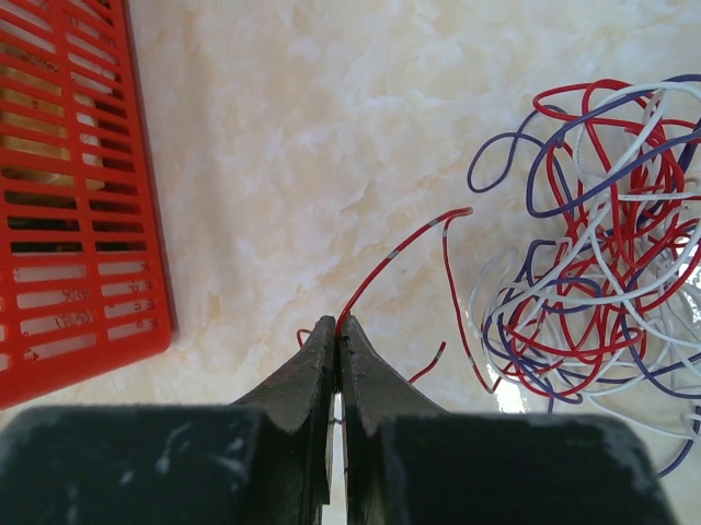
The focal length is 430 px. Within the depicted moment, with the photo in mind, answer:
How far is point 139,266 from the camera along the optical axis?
307 millimetres

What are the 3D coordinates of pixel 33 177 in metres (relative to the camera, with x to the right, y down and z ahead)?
(-0.191, -0.053, 0.255)

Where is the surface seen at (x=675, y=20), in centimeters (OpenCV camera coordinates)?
(13.8, -10.5, 18.1)

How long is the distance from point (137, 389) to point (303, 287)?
0.19m

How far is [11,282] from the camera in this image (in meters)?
0.23

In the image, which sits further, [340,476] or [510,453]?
[340,476]

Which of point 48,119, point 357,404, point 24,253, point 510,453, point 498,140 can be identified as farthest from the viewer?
point 48,119

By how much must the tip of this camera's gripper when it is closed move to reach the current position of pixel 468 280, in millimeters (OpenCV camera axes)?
(65, -13, 75)

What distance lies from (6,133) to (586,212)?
0.31 metres

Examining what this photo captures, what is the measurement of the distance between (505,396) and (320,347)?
5.70 inches

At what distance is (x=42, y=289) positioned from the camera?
241mm

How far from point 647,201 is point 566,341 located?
0.07 m

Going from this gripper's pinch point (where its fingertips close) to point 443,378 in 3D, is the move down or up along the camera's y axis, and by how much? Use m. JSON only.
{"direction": "down", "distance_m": 0.041}

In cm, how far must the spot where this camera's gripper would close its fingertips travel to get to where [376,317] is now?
10.3

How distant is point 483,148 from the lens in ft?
0.72

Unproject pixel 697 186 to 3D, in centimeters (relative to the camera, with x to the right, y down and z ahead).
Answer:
(14.3, -3.3, 17.5)

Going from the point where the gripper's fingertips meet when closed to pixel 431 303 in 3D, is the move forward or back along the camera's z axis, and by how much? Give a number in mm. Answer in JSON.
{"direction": "forward", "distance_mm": 85}

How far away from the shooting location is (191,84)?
0.32 metres

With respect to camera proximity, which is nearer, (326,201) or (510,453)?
(510,453)

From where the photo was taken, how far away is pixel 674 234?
0.17m

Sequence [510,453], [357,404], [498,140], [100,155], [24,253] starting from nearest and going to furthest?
1. [510,453]
2. [357,404]
3. [498,140]
4. [24,253]
5. [100,155]

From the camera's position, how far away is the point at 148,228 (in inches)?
12.59

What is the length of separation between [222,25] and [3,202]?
0.18 metres

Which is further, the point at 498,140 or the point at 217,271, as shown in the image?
the point at 217,271

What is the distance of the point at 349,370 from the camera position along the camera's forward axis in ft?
0.31

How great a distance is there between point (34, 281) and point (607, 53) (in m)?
0.32

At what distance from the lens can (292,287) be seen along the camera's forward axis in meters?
0.28
